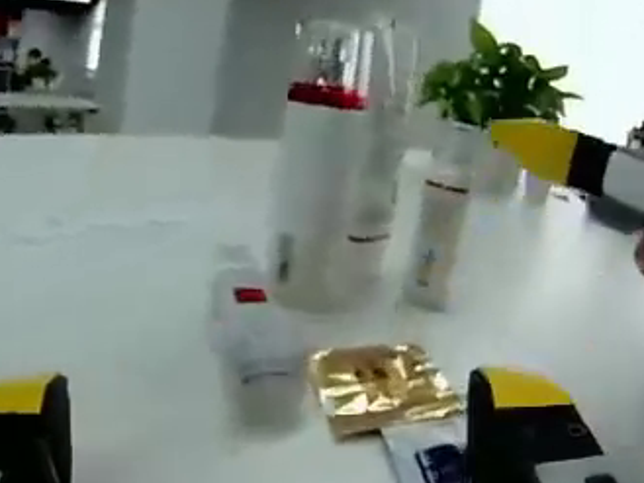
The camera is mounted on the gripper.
Input: camera to the spot at pixel 73,59 longer than camera to the spot at pixel 273,87? Write 1 for yes and 0 for no.
Output: 1
Input: How far into the scene is the spot at pixel 53,81, counting from the camera?
Output: 412.6 cm or so.
Input: Along the viewing direction, how far away is the spot at pixel 79,317?
Output: It's about 19.0 cm away.
Input: Estimate the distance from the camera to the spot at pixel 433,395.
Output: The spot at pixel 433,395 sits about 18.5 cm away.
Input: What's the depth of the spot at pixel 374,411 in this frame?
Output: Roughly 17.0 cm from the viewpoint.
